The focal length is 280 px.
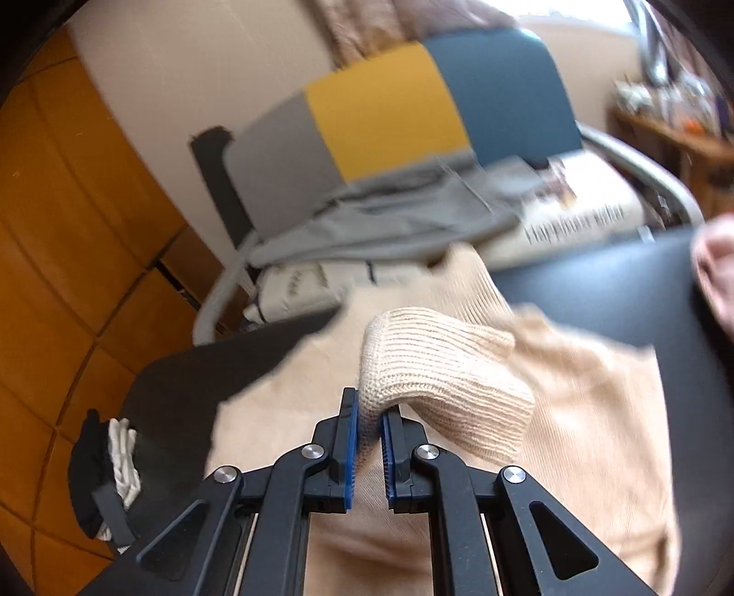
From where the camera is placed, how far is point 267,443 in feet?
0.96

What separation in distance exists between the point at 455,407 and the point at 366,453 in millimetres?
46

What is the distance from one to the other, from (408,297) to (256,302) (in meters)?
0.53

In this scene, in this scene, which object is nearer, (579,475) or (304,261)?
(579,475)

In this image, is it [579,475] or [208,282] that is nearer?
[579,475]

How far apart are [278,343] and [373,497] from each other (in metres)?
0.29

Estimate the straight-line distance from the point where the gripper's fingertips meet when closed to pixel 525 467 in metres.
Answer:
0.14

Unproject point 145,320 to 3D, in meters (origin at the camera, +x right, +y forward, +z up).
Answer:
(-0.870, 0.862, 0.006)

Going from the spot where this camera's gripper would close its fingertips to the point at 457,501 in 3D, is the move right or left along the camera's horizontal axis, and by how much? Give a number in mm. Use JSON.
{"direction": "right", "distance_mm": 23}

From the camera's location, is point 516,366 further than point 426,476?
Yes

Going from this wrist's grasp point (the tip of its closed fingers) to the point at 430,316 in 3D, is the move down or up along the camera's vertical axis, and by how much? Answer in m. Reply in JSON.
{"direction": "up", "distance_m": 0.039}

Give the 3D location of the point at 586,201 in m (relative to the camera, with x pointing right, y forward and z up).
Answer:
(0.481, 0.433, 0.263)

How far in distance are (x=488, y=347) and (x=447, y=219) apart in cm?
47.0

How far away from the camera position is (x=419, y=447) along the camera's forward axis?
0.08 meters

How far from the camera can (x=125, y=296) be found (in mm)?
793

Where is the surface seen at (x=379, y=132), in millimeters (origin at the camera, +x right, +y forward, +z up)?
(36, 643, 513)

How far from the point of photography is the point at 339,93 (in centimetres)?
59.4

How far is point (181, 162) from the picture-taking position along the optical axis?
0.93 metres

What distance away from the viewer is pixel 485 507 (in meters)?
0.07

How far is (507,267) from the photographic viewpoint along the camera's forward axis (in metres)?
0.32

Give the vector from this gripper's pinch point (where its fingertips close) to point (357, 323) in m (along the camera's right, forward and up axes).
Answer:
(-0.012, 0.212, 0.034)

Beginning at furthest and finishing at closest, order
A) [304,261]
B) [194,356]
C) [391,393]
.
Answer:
[304,261]
[194,356]
[391,393]

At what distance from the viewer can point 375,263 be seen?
616 mm

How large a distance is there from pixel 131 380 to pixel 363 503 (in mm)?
1027

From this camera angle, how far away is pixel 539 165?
50.3cm

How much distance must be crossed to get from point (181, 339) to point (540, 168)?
1361 mm

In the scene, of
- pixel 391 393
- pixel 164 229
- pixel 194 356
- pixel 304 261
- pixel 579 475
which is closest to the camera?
pixel 391 393
